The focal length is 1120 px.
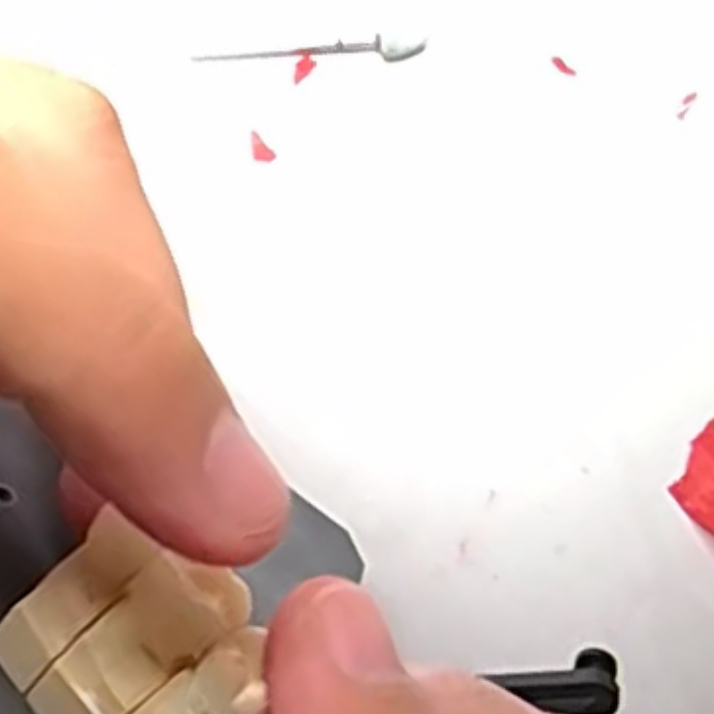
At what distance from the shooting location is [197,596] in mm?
115

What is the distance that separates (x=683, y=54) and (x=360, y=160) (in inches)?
2.67

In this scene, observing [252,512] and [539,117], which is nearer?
[252,512]

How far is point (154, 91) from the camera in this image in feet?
0.707

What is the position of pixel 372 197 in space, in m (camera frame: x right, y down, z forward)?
(0.003, -0.031, 0.217)

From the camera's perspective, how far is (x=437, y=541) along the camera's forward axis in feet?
0.664

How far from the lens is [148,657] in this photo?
0.115 meters

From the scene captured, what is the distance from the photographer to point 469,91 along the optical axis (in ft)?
0.721

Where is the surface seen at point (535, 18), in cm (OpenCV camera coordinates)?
(3.6, -6.8, 22.0)

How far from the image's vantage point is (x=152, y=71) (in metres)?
0.215

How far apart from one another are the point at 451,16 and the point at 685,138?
5.2cm

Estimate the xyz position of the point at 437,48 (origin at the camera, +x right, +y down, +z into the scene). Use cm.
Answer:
(1.6, -6.2, 22.0)

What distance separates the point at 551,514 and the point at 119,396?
12.3 centimetres

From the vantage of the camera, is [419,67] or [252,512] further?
[419,67]

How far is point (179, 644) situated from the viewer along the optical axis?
0.376 ft

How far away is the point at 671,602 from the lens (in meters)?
0.200

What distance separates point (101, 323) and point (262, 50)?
0.136m

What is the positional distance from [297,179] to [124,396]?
0.126m

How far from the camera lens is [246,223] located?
212 millimetres

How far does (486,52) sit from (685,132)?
0.042m
